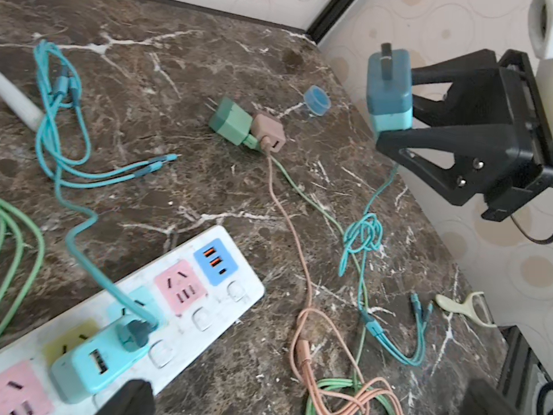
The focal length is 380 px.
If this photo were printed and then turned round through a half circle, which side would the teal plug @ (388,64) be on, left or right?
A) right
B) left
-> B
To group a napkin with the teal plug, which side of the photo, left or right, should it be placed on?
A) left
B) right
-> B
